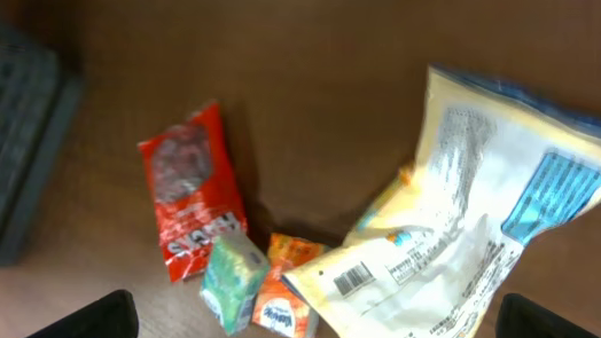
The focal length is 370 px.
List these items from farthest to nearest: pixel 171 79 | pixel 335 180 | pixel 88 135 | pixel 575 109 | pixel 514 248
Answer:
1. pixel 88 135
2. pixel 171 79
3. pixel 335 180
4. pixel 575 109
5. pixel 514 248

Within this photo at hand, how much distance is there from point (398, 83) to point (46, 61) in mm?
514

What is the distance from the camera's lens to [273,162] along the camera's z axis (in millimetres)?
370

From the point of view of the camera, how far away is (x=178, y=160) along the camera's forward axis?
388 millimetres

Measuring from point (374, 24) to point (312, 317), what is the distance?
26.8 centimetres

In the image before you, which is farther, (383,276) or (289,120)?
(289,120)

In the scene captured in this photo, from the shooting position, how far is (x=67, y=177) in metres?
0.556

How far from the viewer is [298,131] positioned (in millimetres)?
364

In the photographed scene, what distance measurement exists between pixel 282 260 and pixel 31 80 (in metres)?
0.474

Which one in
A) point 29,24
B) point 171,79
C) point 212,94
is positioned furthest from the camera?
point 29,24

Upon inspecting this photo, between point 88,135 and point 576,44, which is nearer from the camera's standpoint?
point 576,44

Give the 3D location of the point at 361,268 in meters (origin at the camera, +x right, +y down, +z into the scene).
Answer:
(0.044, 0.070, 0.260)

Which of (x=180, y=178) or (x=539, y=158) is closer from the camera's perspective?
(x=539, y=158)

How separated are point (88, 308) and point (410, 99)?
28.5cm

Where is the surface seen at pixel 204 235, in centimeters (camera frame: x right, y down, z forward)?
(-9.1, 6.4, 35.9)

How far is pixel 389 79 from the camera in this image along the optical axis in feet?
1.076

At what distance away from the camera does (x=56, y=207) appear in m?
0.549

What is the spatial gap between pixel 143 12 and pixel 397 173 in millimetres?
476

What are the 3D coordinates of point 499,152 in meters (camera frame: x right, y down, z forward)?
(0.120, -0.010, 0.219)

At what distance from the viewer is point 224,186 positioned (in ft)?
1.205

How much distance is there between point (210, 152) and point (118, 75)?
0.916 ft

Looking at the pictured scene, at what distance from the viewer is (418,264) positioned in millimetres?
247

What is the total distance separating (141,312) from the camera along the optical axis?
16.08 inches
